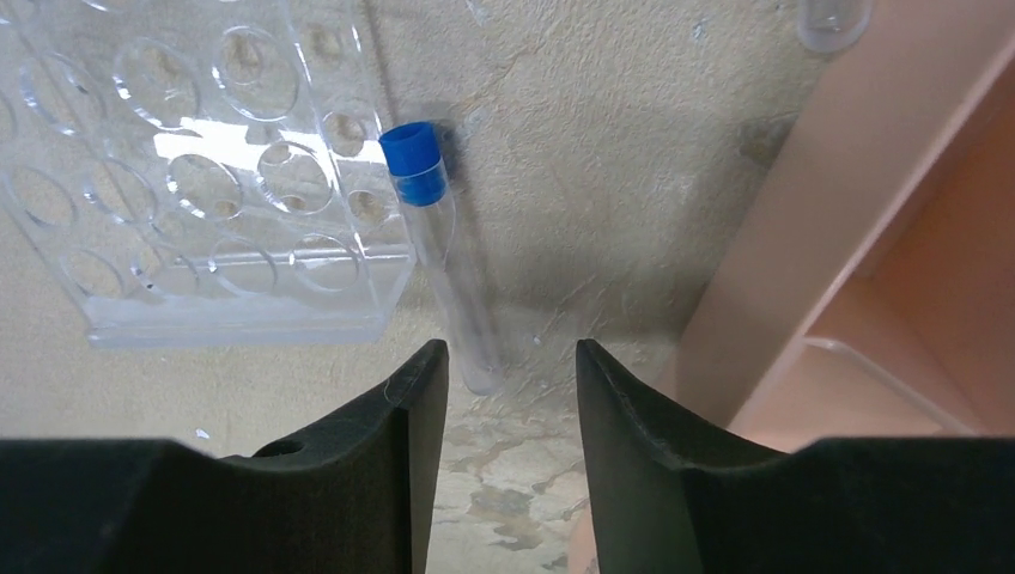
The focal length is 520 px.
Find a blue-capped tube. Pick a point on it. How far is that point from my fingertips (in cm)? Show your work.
Where the fingertips would meet: pixel (511, 348), depth ≈ 15.0 cm
Blue-capped tube: pixel (411, 148), depth ≈ 11.4 cm
Ahead = object depth - fingertip depth = 11.4 - 15.0 = -3.6 cm
Right of the fingertips ≈ -2.2 cm
Down from the fingertips ≈ -4.7 cm
Total distance = sqrt(ahead^2 + right^2 + down^2) = sqrt((-3.6)^2 + (-2.2)^2 + (-4.7)^2) = 6.3 cm
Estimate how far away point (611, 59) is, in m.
0.111
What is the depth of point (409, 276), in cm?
14.8
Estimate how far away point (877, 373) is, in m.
0.095
